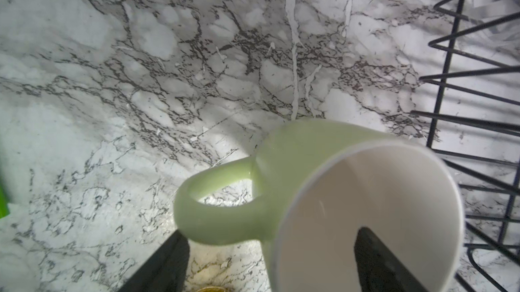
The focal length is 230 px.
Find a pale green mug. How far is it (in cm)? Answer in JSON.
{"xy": [321, 168], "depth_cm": 7.5}
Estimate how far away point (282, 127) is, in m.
0.174
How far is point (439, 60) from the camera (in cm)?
20.5
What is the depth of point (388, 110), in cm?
19.9
